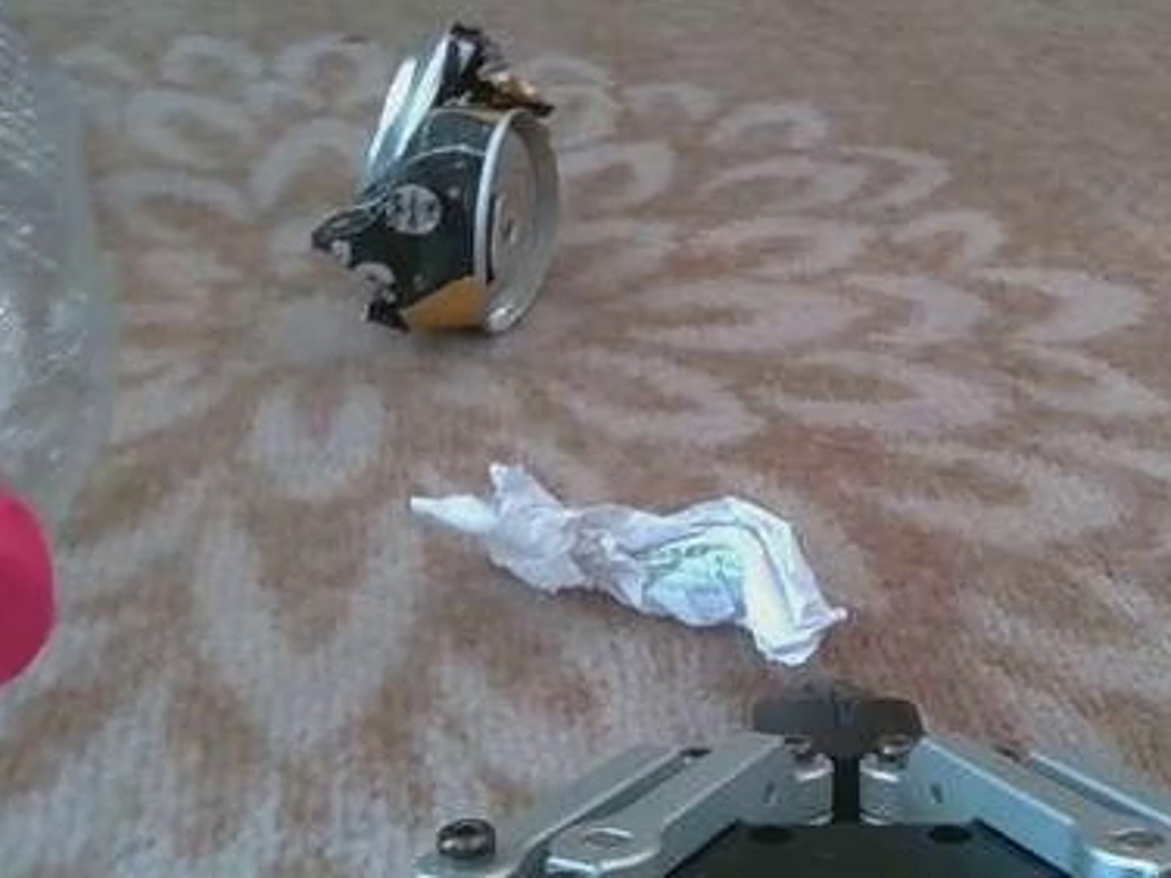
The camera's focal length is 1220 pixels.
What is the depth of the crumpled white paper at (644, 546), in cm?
25.1
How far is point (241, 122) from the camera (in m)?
0.39
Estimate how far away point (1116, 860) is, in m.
0.13
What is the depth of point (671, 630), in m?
0.23
